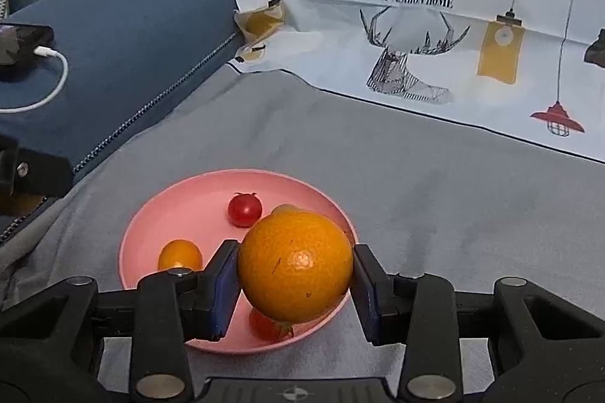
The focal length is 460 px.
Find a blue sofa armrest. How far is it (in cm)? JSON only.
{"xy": [142, 31], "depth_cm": 49.5}
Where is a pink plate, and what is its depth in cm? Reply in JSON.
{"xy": [190, 209], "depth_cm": 41.8}
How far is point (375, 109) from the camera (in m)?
0.578
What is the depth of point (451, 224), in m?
0.417
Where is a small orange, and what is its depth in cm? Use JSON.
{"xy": [176, 253], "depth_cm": 34.6}
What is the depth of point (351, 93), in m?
0.606
